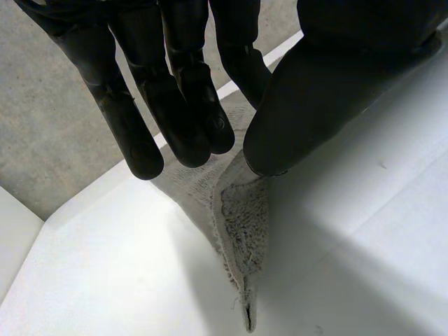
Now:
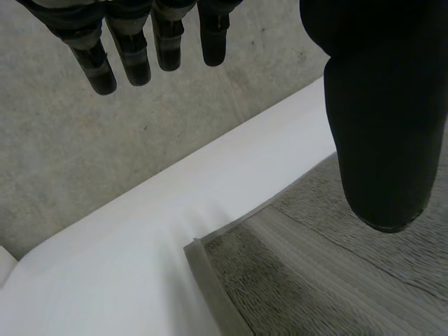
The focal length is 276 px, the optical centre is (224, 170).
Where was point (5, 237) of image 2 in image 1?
[30, 201]
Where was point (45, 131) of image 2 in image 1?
[50, 97]
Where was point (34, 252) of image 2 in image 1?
[57, 212]
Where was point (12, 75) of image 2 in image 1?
[9, 42]
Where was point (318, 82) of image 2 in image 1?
hidden
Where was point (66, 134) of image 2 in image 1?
[70, 98]
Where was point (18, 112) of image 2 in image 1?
[22, 79]
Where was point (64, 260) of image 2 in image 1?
[83, 210]
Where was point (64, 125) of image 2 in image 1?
[67, 89]
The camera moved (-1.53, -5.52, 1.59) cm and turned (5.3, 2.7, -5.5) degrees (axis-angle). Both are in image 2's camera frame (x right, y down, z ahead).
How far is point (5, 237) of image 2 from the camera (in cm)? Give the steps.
Same point in image 1: (30, 201)
Lens distortion: small
Without the rotation = (30, 201) rotated by (-5.3, -2.7, 5.5) degrees = (4, 208)
Parallax in y = 208 − 237 = -29 px
Pixels from centre = 208 − 170 = 38 px
Depth = (focal length × move down − pixels from centre × move ahead) ÷ parallax = (276 × (-5.52) − 38 × 1.59) ÷ (-29) = (-1523.52 − 60.42) ÷ (-29) = -1583.94 ÷ (-29) = 54.6 cm
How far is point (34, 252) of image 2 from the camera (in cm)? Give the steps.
Same point in image 1: (57, 212)
Lens distortion: small
Without the rotation = (57, 212) rotated by (-5.3, -2.7, 5.5) degrees = (31, 222)
Parallax in y = 222 − 252 = -30 px
Pixels from centre = 222 − 170 = 52 px
Depth = (focal length × move down − pixels from centre × move ahead) ÷ parallax = (276 × (-5.52) − 52 × 1.59) ÷ (-30) = (-1523.52 − 82.68) ÷ (-30) = -1606.2 ÷ (-30) = 53.5 cm
